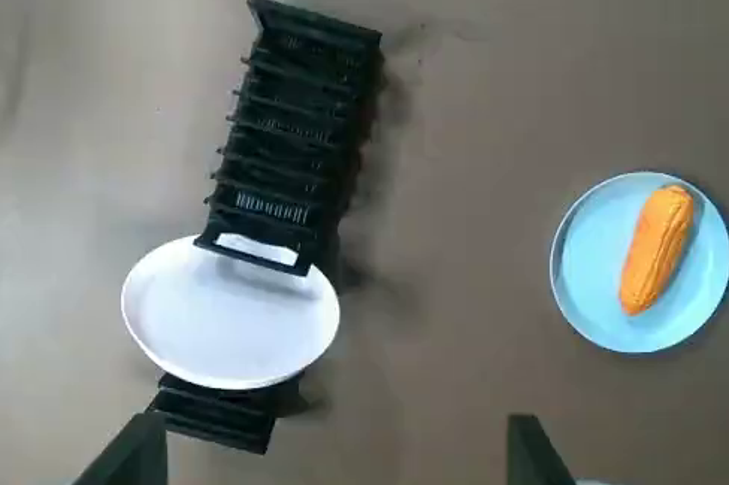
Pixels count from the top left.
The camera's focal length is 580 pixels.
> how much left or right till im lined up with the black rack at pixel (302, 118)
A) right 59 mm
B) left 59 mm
B) left 59 mm
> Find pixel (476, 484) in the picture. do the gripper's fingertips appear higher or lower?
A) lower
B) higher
B) higher
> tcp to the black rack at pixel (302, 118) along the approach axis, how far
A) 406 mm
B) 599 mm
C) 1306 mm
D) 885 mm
A) 406 mm
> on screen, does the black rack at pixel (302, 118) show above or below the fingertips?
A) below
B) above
B) above
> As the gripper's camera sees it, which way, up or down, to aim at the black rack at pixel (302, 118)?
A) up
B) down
A) up
